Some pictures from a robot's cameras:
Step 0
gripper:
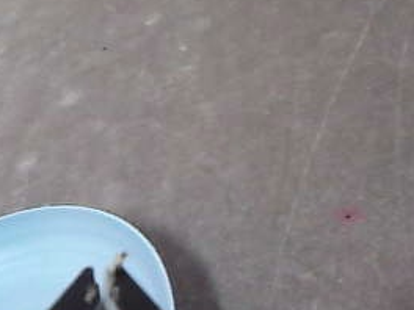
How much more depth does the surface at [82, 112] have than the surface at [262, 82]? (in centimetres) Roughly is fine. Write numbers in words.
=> six centimetres
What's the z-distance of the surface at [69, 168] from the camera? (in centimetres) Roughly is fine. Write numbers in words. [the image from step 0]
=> forty-one centimetres
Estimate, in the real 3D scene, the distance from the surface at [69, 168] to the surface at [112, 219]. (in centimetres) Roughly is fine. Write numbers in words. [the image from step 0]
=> ten centimetres
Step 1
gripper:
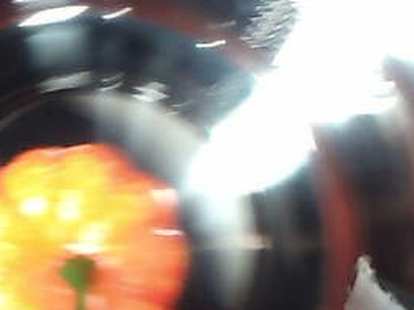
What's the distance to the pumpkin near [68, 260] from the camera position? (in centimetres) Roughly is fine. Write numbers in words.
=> twenty-one centimetres
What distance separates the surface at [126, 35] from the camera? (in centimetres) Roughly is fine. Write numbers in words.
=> twenty-seven centimetres
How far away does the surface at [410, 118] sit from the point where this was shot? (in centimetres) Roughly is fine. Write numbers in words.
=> twenty-three centimetres
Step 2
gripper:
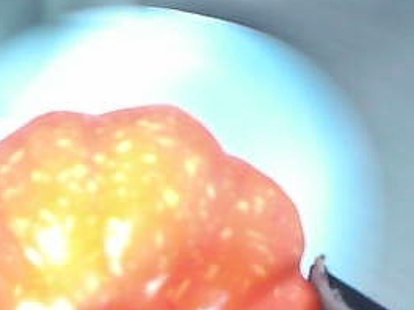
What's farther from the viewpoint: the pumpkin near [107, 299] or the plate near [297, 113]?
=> the plate
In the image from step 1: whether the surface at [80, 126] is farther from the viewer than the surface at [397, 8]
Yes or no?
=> yes
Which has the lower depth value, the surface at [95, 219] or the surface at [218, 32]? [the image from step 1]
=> the surface at [95, 219]
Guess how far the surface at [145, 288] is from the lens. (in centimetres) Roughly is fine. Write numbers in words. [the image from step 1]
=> twenty-two centimetres
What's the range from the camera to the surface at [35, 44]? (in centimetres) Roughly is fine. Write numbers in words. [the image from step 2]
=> thirty-four centimetres
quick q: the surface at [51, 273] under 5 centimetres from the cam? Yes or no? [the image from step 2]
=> no
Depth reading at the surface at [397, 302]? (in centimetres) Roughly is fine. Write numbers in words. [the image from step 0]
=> twenty-six centimetres
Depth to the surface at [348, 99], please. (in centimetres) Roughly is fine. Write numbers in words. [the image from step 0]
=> thirty-five centimetres
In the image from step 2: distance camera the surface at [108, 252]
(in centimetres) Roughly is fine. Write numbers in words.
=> eleven centimetres
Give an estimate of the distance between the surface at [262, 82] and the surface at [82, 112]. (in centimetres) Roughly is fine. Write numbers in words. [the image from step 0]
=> thirteen centimetres
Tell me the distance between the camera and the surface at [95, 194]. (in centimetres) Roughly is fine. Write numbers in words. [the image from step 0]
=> thirty-eight centimetres
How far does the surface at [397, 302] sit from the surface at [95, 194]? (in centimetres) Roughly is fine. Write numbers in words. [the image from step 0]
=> eighteen centimetres
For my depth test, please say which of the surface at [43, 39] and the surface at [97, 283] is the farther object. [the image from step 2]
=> the surface at [43, 39]
